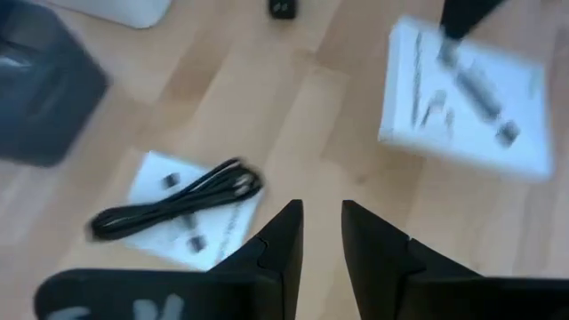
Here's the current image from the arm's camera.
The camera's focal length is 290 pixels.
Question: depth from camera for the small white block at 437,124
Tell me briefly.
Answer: 7.0 inches, roughly.

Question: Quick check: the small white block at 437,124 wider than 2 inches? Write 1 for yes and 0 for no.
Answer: 1

